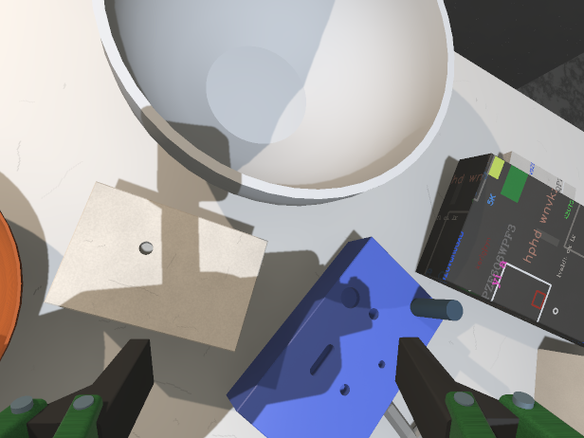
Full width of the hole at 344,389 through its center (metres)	0.006
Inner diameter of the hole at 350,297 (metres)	0.012
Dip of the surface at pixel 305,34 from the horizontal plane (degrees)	37
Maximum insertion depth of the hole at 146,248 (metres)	0.007
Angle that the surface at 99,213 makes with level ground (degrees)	0
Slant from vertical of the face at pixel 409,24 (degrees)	10
